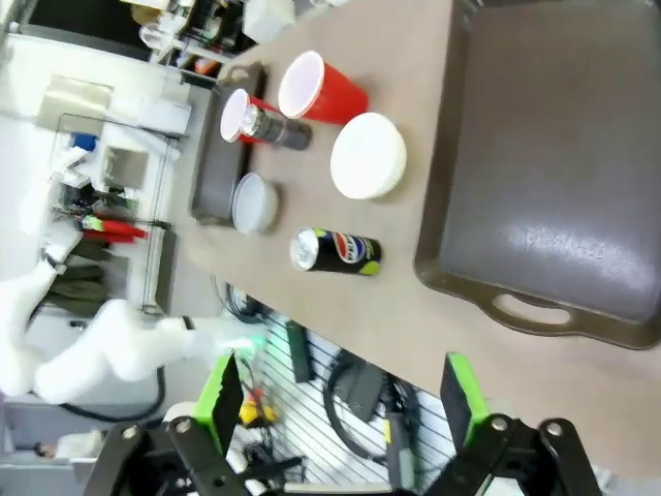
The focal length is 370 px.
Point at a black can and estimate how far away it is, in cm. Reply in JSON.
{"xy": [324, 250], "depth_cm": 42.8}
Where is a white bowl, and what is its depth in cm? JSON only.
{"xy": [255, 196], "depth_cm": 69.0}
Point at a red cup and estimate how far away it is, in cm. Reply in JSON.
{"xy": [315, 92], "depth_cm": 46.1}
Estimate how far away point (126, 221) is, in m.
3.83
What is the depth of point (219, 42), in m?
2.68
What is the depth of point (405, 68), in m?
0.48
